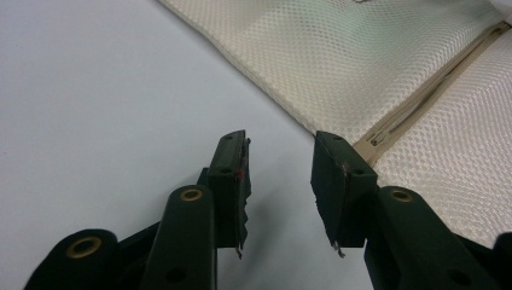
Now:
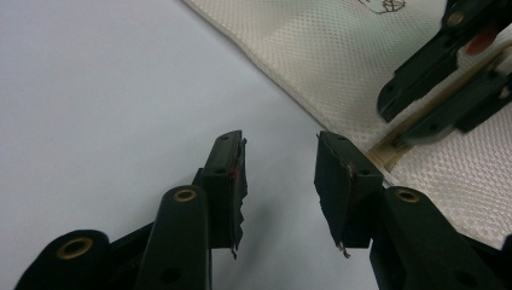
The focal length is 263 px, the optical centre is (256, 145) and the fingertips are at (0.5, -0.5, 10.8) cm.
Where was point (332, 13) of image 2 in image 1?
[309, 4]
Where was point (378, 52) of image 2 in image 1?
[358, 43]
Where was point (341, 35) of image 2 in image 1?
[319, 27]
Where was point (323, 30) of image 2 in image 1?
[300, 22]
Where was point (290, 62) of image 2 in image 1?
[266, 57]
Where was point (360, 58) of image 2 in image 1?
[339, 50]
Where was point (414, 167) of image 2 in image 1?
[396, 165]
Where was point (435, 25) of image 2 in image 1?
[417, 13]
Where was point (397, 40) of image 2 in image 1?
[379, 30]
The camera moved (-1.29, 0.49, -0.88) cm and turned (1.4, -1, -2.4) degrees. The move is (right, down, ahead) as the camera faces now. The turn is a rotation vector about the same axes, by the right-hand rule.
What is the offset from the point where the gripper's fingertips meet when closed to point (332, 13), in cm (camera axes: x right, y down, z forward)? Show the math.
In image 1: (309, 4)
Lens distortion: small
Without the rotation = (309, 4) rotated by (-1.4, 1, 2.4) degrees = (319, 14)
Disparity in x = 319 - 332 = -13 px
Pixels from centre = 319 - 256 = 63 px
Depth = (focal length · move right - pixels from centre · move ahead) / disparity = (263 · (-1.29) - 63 · (-0.88)) / (-13) = (-339.27 - (-55.44)) / (-13) = -283.83 / (-13) = 21.8 cm
Right of the camera = (x - centre x) · depth / focal length = (332 - 256) · 21.8 / 263 = 6.3 cm
Down from the camera = (y - centre y) · depth / focal length = (13 - 145) · 21.8 / 263 = -10.9 cm
From the fingertips = (right, down, depth) - fingertips = (6.3, -10.9, 21.8) - (0.5, -0.5, 10.8) = (5.8, -10.4, 11.0) cm
Between the fingers? no
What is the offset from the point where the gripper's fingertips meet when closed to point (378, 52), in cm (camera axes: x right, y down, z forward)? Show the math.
In image 1: (358, 43)
Lens distortion: small
Without the rotation = (358, 43) rotated by (-1.4, 1, 2.4) degrees = (366, 54)
Disparity in x = 366 - 378 = -12 px
Pixels from centre = 366 - 256 = 110 px
Depth = (focal length · move right - pixels from centre · move ahead) / disparity = (263 · (-1.29) - 110 · (-0.88)) / (-12) = (-339.27 - (-96.8)) / (-12) = -242.47 / (-12) = 20.2 cm
Right of the camera = (x - centre x) · depth / focal length = (378 - 256) · 20.2 / 263 = 9.4 cm
Down from the camera = (y - centre y) · depth / focal length = (52 - 145) · 20.2 / 263 = -7.1 cm
From the fingertips = (right, down, depth) - fingertips = (9.4, -7.1, 20.2) - (0.5, -0.5, 10.8) = (8.9, -6.6, 9.4) cm
Between the fingers? no
